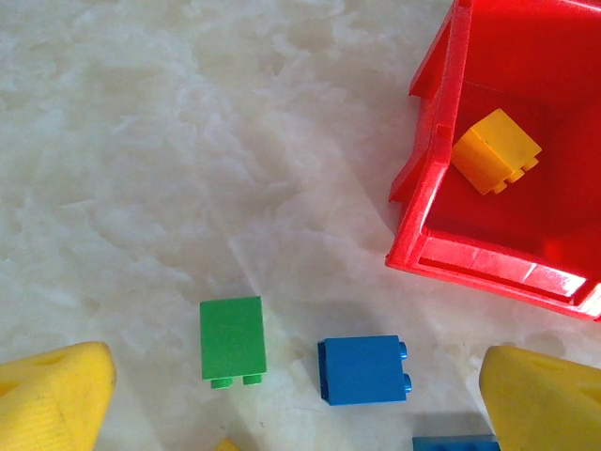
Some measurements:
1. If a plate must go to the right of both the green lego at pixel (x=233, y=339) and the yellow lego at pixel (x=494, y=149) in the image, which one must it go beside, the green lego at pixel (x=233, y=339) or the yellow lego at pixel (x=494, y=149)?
the yellow lego
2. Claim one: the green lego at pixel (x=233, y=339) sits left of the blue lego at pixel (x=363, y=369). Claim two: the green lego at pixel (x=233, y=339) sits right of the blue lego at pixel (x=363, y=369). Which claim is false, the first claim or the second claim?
the second claim
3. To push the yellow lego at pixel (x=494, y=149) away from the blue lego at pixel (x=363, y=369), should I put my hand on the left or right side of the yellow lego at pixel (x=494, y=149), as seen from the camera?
left
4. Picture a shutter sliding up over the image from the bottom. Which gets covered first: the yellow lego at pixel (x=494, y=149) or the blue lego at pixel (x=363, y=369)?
the blue lego
